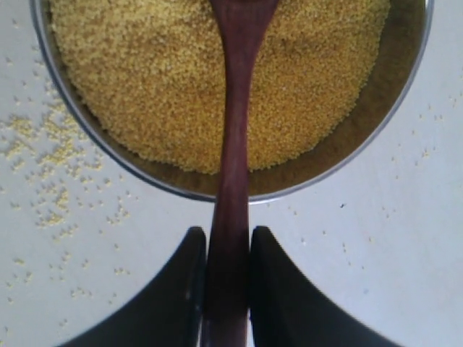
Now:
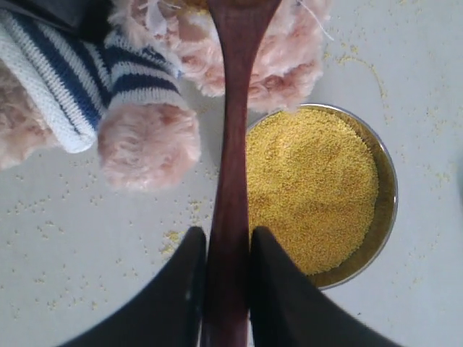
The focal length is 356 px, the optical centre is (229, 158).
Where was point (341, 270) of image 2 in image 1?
[318, 158]
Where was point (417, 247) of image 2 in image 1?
[432, 104]
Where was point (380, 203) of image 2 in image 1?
[392, 31]
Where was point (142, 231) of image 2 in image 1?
out of view
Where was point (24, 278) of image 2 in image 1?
out of view
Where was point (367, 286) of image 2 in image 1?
[356, 168]
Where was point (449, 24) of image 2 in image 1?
out of view
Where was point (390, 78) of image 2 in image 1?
out of view
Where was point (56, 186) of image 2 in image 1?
out of view
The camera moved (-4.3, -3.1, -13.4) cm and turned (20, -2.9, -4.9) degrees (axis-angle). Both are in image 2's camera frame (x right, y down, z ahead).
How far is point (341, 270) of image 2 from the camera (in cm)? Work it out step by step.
In image 1: (318, 158)
Lens distortion: small
Without the rotation = (318, 158) rotated by (-20, 2.9, 4.9) degrees = (338, 298)
Parallax in y = 298 - 270 = 28 px
Pixels from centre = 298 - 158 = 140 px
Depth = (focal length * move down - pixels from centre * move ahead) / parallax = (356 * (-3.1) - 140 * (-13.4)) / 28 = (-1103.6 - (-1876)) / 28 = 772.4 / 28 = 27.6 cm
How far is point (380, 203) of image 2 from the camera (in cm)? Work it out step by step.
In image 1: (392, 31)
Lens distortion: small
Without the rotation = (392, 31) rotated by (-20, 2.9, 4.9) degrees = (410, 173)
Parallax in x = 410 - 380 = 30 px
Pixels from centre = 410 - 229 = 181 px
Depth = (focal length * move right - pixels from centre * move ahead) / parallax = (356 * (-4.3) - 181 * (-13.4)) / 30 = (-1530.8 - (-2425.4)) / 30 = 894.6 / 30 = 29.8 cm
